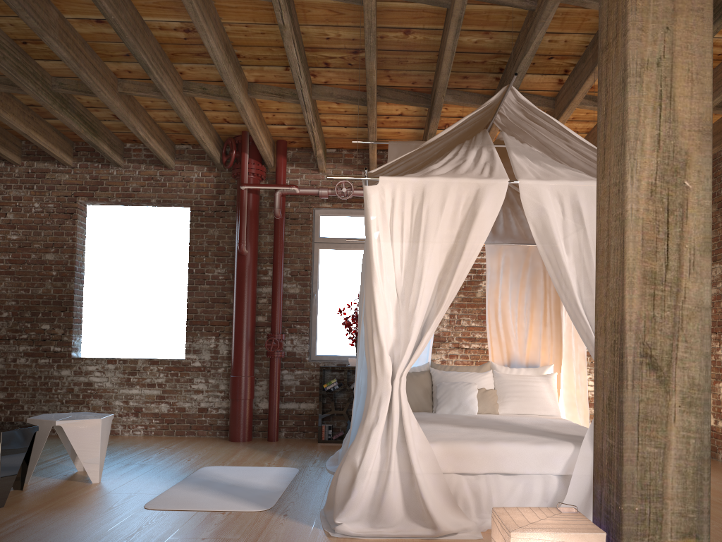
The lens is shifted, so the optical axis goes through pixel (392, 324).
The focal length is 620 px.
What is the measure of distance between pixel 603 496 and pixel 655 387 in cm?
44

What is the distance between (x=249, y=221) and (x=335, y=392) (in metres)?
2.14

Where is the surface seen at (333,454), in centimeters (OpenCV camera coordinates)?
(-52, 117, 562)

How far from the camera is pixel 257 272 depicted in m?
7.00

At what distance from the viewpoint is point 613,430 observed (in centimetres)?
209

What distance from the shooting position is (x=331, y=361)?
728 cm

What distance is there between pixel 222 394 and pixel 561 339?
12.5ft

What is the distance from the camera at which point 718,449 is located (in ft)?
20.4

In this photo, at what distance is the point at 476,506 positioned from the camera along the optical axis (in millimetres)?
3740

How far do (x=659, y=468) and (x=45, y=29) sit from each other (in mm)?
4842

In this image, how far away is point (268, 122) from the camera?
21.5 feet

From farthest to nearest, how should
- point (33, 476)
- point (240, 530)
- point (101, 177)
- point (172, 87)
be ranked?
point (101, 177) > point (172, 87) > point (33, 476) > point (240, 530)

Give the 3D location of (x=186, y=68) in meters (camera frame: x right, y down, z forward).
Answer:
(-1.80, -2.23, 5.42)

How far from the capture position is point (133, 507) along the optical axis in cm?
406

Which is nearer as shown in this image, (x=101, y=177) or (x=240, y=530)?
(x=240, y=530)

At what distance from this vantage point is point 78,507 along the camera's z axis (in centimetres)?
402

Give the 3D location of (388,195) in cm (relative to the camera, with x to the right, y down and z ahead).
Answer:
(-3, -77, 372)

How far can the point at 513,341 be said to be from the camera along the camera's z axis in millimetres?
5917

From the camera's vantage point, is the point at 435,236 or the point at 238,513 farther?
the point at 238,513

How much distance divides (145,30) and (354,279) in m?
3.41

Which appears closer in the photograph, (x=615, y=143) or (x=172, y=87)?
(x=615, y=143)

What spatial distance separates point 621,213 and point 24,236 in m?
7.17

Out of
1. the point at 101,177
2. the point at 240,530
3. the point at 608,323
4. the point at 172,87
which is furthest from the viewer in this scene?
the point at 101,177
